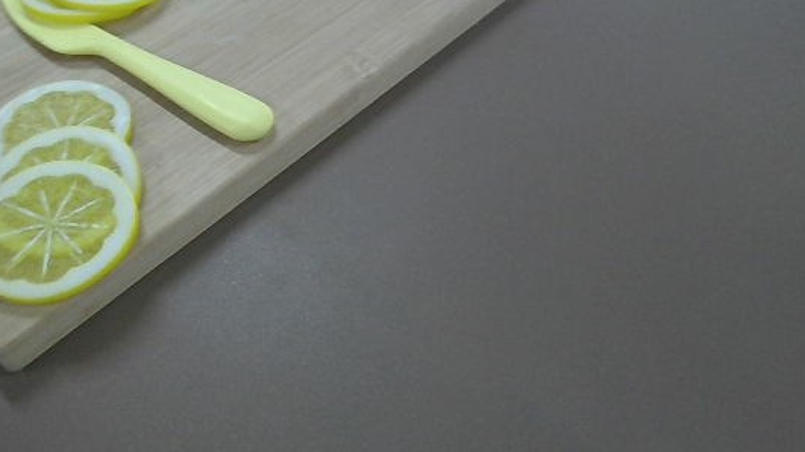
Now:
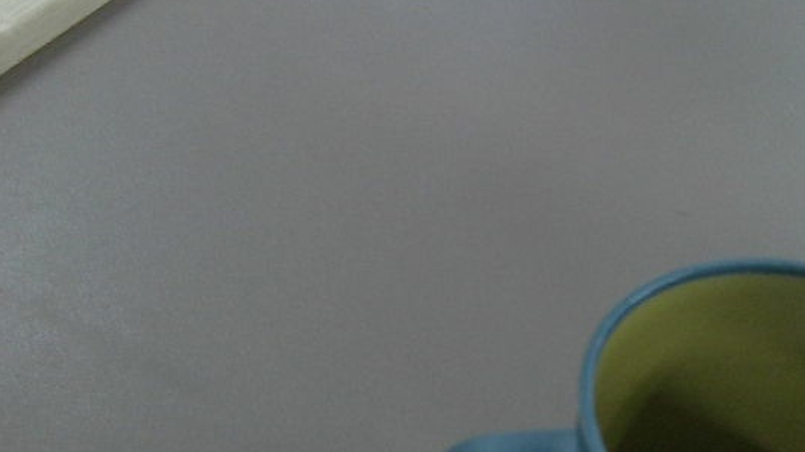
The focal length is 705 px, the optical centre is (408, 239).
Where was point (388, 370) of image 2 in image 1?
[698, 416]
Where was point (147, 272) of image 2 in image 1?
[480, 292]
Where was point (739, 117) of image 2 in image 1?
out of view
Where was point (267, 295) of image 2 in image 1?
[584, 327]
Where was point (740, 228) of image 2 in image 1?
out of view
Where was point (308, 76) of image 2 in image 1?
[624, 120]
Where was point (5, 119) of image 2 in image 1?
[367, 146]
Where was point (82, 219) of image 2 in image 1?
[428, 239]
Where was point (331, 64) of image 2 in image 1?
[646, 109]
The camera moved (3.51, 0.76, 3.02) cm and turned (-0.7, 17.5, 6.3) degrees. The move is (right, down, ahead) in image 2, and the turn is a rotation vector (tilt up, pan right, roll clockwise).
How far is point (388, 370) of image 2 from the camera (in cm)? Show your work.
Same point in image 1: (698, 416)
Lens distortion: small
Corrected for the turn = (698, 416) rotated by (0.7, -17.5, -6.3) degrees = (483, 375)
Shift in x = 483 - 388 = 95 px
Pixels from centre = 483 - 408 = 75 px
Depth = (focal length * move right - pixels from centre * move ahead) / shift = (705 * 3.51 - 75 * 3.02) / 95 = (2474.55 - 226.5) / 95 = 2248.05 / 95 = 23.7 cm
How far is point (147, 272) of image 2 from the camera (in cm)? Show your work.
Same point in image 1: (480, 292)
Lens distortion: small
Corrected for the turn = (480, 292) rotated by (0.7, -17.5, -6.3) degrees = (268, 288)
Shift in x = 268 - 147 = 121 px
Pixels from centre = 268 - 408 = -140 px
Depth = (focal length * move right - pixels from centre * move ahead) / shift = (705 * 3.51 - (-140) * 3.02) / 121 = (2474.55 - (-422.8)) / 121 = 2897.35 / 121 = 23.9 cm
